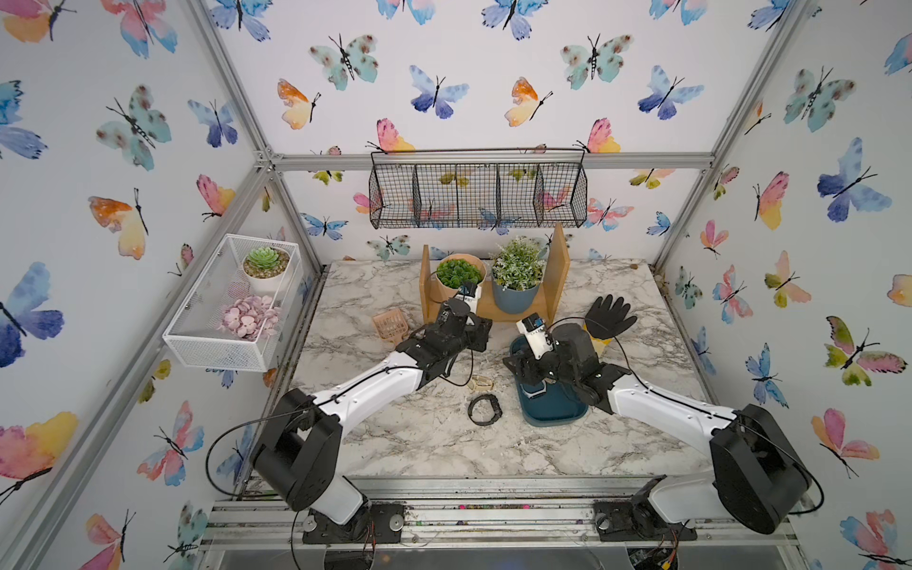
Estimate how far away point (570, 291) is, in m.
1.173
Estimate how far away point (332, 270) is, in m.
1.224
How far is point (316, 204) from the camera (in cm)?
106.5
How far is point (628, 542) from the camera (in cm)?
73.4
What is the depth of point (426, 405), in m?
0.923
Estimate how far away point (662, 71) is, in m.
0.815
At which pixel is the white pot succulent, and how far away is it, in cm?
(263, 268), 72.6 cm
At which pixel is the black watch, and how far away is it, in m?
(498, 414), 0.868 m
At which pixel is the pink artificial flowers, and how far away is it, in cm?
(251, 317), 63.5 cm
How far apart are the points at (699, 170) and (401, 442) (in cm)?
106.4
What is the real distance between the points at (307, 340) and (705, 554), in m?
1.082
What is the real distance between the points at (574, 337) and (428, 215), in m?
0.663
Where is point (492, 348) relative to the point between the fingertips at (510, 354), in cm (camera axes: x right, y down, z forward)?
-3.4, 0.6, 16.2
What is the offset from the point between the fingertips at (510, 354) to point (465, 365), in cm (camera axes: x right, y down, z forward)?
-11.0, 4.9, 13.7
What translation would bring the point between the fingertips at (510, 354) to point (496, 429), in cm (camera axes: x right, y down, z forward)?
-3.4, 18.7, 2.3
